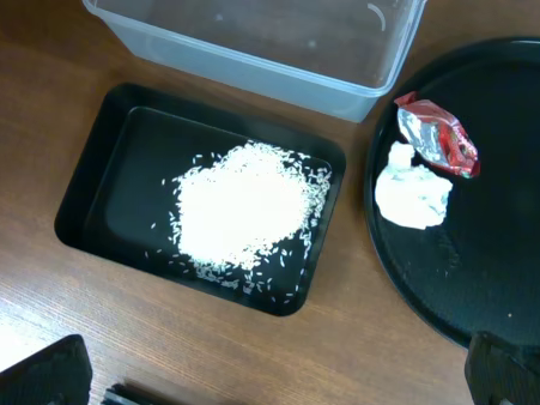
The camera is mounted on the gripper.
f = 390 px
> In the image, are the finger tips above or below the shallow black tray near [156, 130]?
Below.
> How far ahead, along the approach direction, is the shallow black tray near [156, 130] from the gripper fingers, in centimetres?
37.6 cm.
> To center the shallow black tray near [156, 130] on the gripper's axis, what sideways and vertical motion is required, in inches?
Left 5.7 in, down 1.4 in.
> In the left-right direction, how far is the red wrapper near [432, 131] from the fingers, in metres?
Right 0.157 m.
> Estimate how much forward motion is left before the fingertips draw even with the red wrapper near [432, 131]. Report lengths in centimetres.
33.0 cm.
